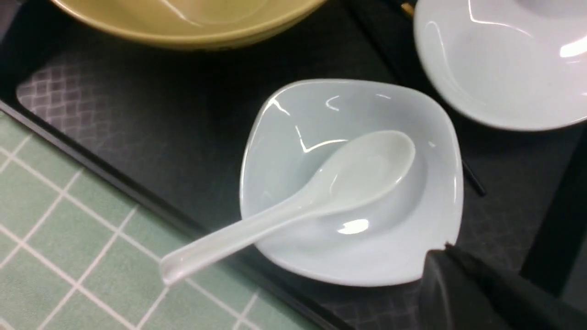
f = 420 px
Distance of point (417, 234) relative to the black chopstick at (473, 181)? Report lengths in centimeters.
Estimated: 5.7 centimeters.
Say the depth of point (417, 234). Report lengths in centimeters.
Maybe 23.6 centimeters.
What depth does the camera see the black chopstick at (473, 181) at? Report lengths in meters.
About 0.261 meters from the camera.
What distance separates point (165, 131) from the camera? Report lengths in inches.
Looks like 11.1 inches.
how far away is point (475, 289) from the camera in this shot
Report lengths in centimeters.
Around 9.0 centimeters.
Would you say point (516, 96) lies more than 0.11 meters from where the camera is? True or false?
True.
